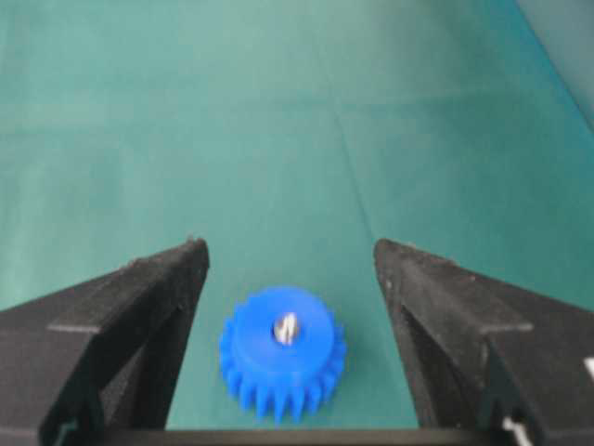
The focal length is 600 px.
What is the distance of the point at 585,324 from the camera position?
0.087 m

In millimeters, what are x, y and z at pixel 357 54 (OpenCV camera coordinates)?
(52, -142, 483)

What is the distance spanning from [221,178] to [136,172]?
2.21 inches

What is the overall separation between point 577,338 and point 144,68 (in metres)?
0.427

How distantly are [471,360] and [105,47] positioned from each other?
1.463 ft

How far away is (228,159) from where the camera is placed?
41.2 cm

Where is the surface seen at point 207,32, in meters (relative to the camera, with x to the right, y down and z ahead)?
(-0.069, -0.160, 0.486)

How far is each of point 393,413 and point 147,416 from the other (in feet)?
0.733

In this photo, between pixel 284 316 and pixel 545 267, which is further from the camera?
pixel 545 267

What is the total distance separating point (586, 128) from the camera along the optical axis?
0.452 meters

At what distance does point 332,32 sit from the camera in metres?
0.496

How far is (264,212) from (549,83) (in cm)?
26.1

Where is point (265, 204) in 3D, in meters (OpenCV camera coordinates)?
(-0.018, -0.017, 0.392)

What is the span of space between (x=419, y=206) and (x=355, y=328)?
10.1 cm

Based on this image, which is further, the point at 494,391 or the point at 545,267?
the point at 545,267

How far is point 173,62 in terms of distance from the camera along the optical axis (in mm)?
463

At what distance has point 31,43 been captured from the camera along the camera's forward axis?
46.6 centimetres

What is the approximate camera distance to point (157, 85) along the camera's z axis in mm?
448

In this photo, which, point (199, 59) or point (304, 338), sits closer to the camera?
point (304, 338)

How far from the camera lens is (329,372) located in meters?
0.300

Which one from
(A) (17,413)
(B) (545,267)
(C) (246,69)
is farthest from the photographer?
(C) (246,69)

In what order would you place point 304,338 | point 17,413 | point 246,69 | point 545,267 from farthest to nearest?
point 246,69 > point 545,267 > point 304,338 > point 17,413

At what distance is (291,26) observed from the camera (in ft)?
1.633
